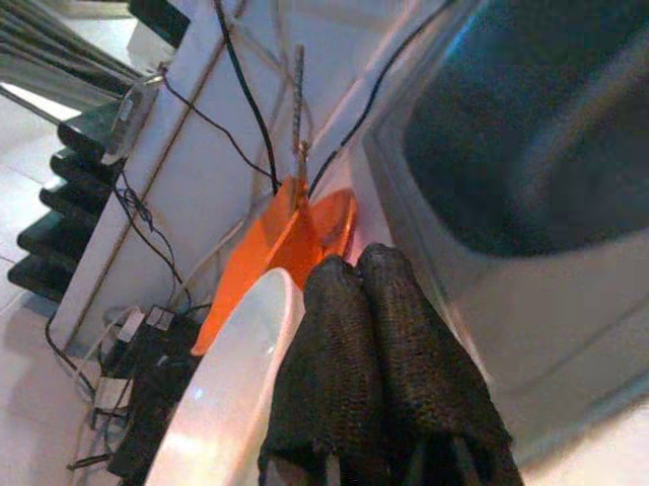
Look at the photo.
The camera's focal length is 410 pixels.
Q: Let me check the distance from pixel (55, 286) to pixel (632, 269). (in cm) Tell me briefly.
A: About 86.1 cm.
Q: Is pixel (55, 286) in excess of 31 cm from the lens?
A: Yes
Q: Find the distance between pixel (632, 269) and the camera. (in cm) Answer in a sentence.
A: Its depth is about 13.7 cm.
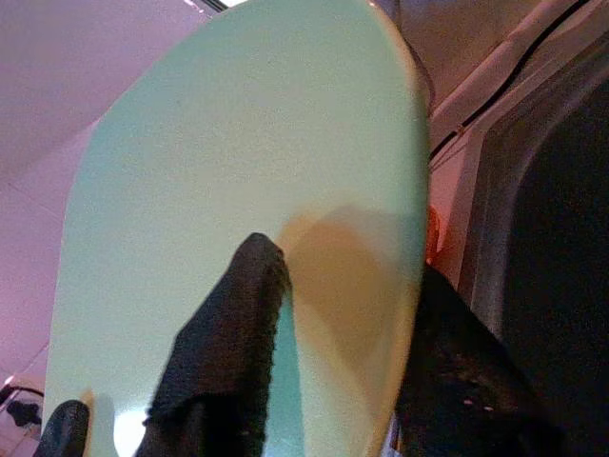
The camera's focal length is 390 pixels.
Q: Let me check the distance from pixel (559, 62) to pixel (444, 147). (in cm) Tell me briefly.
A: About 14.7 cm.
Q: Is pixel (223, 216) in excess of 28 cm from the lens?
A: No
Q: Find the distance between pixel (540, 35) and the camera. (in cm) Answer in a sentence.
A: Its depth is about 36.3 cm.
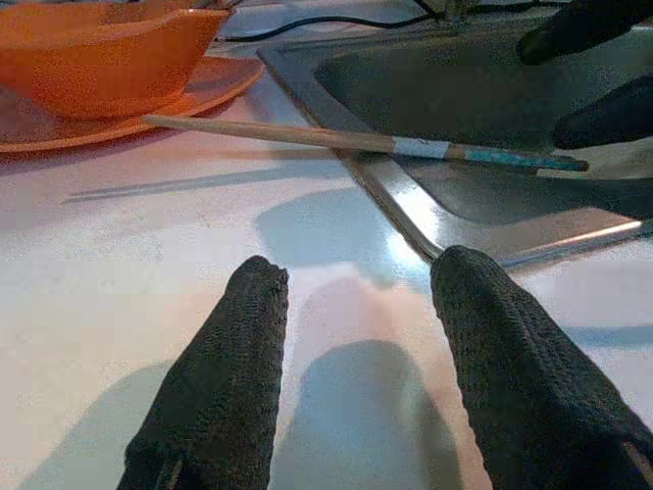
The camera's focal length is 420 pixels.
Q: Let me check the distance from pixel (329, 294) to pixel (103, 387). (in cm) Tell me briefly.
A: About 7.0 cm.
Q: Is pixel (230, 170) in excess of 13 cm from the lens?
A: Yes
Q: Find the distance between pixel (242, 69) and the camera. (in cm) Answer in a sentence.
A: Its depth is about 33.4 cm.
